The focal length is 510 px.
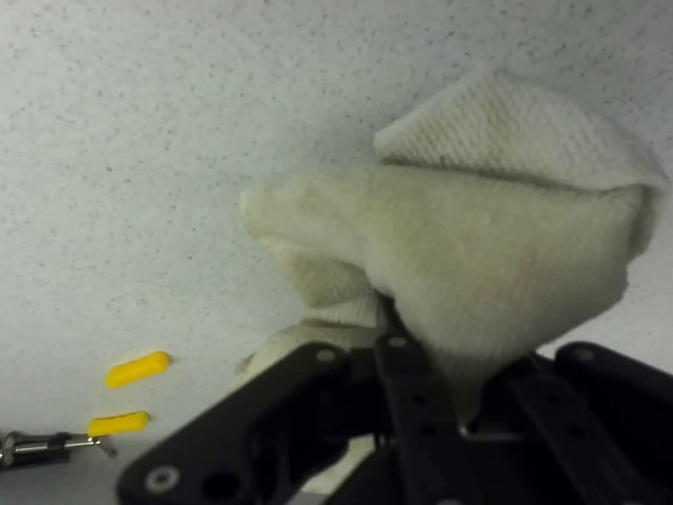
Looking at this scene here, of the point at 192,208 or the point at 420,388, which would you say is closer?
the point at 420,388

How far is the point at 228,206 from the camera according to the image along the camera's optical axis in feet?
0.859

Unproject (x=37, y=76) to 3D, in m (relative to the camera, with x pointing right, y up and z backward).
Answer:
(-0.123, 0.073, -0.208)

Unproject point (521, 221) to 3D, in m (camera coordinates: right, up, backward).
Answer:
(0.047, 0.008, -0.132)

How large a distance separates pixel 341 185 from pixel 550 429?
0.088 metres

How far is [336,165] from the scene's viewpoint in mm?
244

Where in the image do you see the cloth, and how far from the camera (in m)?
(500, 260), 0.131 m

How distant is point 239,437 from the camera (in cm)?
9.3

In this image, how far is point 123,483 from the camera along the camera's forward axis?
8.1cm

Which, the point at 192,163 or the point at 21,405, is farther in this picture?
the point at 21,405

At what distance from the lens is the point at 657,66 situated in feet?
0.700

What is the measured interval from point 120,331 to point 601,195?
30.6 centimetres

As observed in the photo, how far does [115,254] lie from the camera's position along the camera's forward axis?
286mm

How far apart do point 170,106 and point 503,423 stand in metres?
0.183

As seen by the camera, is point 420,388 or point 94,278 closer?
point 420,388

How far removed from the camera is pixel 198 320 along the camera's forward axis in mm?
335

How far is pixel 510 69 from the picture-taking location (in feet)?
0.692

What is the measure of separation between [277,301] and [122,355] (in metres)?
0.131
